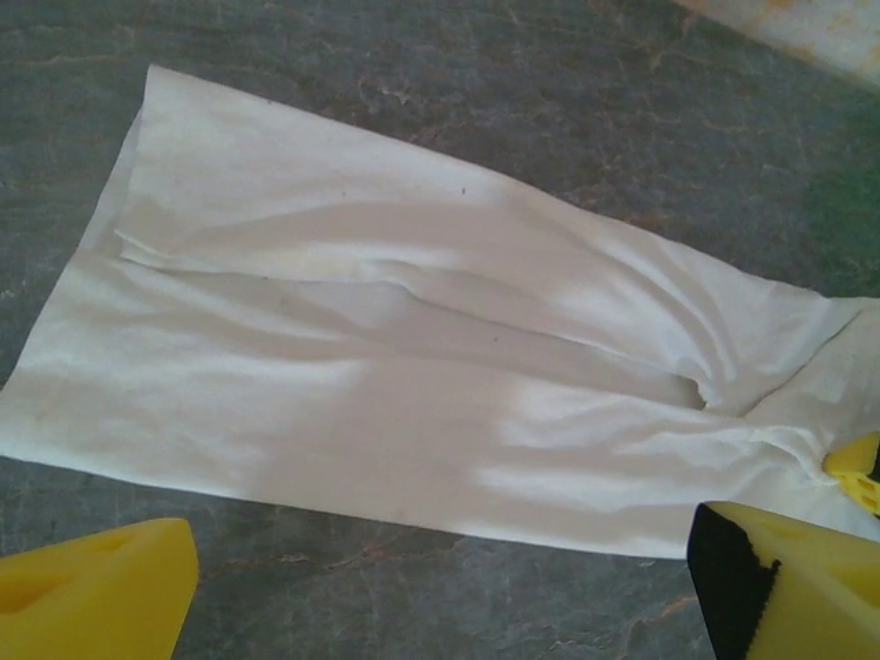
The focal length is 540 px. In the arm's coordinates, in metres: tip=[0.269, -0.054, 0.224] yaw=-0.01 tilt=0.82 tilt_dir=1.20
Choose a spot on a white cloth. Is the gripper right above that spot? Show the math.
White cloth: pixel (310, 312)
Where the gripper would land: (303, 511)
Error right in the picture ≈ -0.002 m
Error up in the picture ≈ 0.111 m
Picture right, in the arm's axes = (cos(yaw), sin(yaw)) = (cos(-0.01), sin(-0.01)) = (1.000, -0.010)
Picture up, in the arm's axes = (-sin(yaw), cos(yaw)) = (0.010, 1.000)
Move = error right × picture right + error up × picture up = -0.002 × (1.000, -0.010) + 0.111 × (0.010, 1.000) = (-0.001, 0.111) m
Goal = tip + move = (0.269, -0.054) + (-0.001, 0.111) = (0.268, 0.057) m
Length of the move = √((-0.001)² + 0.111²) = 0.111 m
Lined up (within 0.02 m)? 0.111 ≥ 0.02, so no
